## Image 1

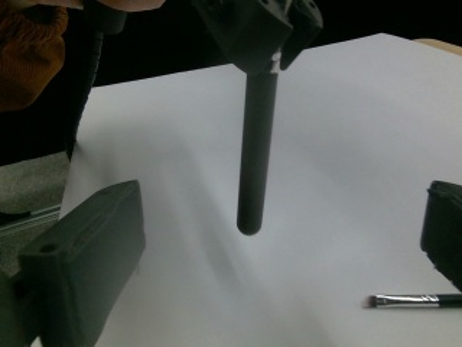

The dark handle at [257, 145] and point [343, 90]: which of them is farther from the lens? My answer is point [343, 90].
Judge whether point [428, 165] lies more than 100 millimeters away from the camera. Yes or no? Yes.
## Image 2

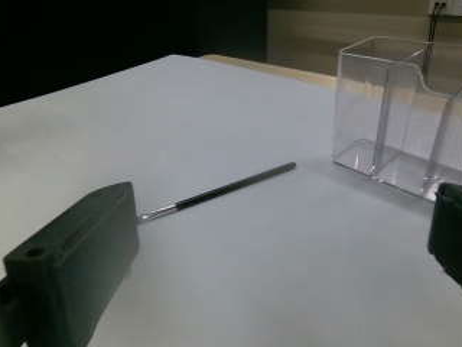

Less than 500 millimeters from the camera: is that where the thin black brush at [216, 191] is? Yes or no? Yes.
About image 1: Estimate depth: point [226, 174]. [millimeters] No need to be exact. Looks like 270 millimeters.
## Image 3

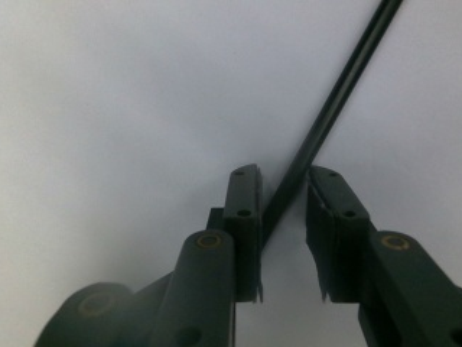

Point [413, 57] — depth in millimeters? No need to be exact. Estimated at 96 millimeters.
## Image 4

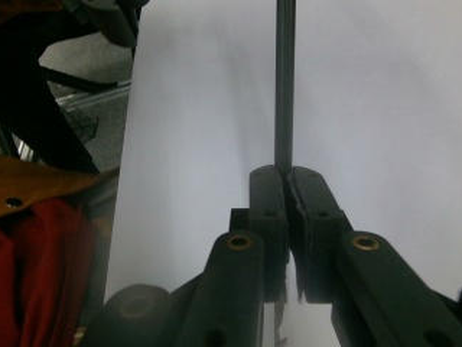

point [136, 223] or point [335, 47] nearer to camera Point [136, 223] is closer to the camera.
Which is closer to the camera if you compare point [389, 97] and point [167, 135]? Point [389, 97], I think.
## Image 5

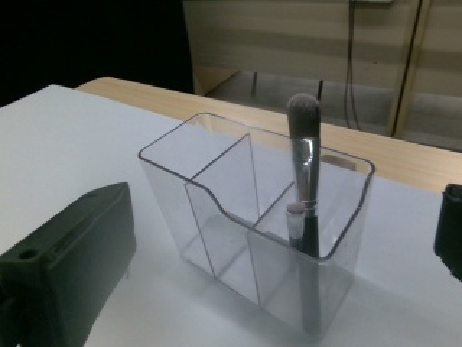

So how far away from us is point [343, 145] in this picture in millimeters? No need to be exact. Depth: 376 millimeters.
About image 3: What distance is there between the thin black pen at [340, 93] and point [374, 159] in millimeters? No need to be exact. 26 millimeters
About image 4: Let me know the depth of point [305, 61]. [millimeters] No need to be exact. I'd say 268 millimeters.
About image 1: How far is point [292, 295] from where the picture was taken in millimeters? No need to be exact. Somewhere near 173 millimeters.
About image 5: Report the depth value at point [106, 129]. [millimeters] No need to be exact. It's about 441 millimeters away.
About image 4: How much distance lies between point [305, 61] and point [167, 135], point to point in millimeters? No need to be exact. It comes to 135 millimeters.
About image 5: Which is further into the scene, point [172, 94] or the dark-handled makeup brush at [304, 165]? Point [172, 94] is deeper.
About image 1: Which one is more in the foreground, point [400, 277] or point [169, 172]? Point [400, 277], I think.
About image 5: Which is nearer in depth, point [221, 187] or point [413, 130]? Going with point [221, 187].
